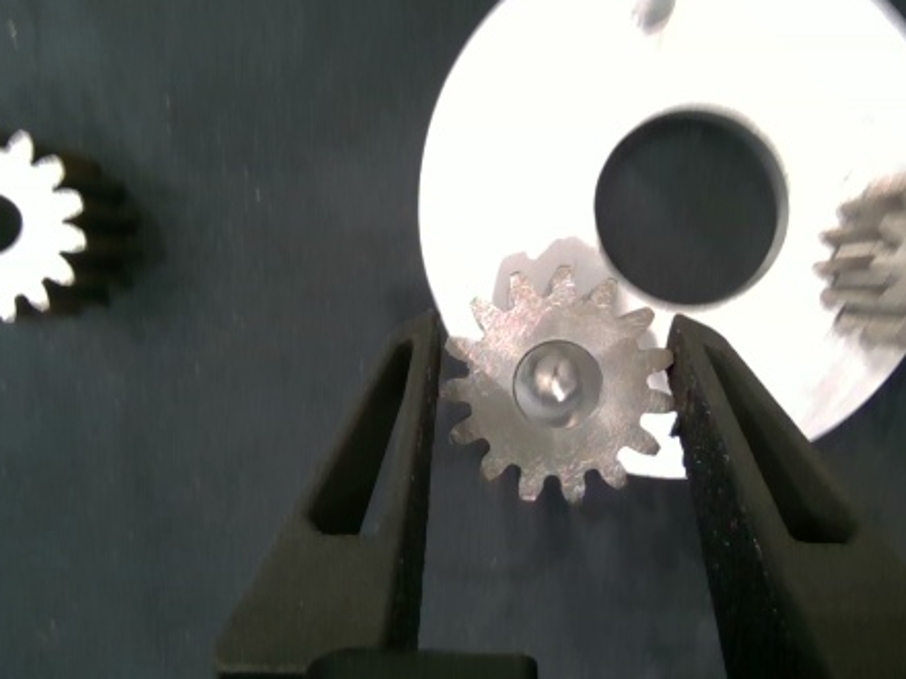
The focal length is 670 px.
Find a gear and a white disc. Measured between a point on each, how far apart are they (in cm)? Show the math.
Gear: at (559, 396), depth ≈ 11.5 cm
White disc: at (795, 60), depth ≈ 16.7 cm
Difference in the image plane ≈ 10.4 cm
Depth difference = 16.7 − 11.5 = 5.2 cm
Total distance = √(difference in the image plane² + depth difference²) = √(10.4² + 5.2²) = 11.6 cm
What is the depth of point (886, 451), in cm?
18.7
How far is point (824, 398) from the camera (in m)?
0.174
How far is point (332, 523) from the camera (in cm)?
8.3
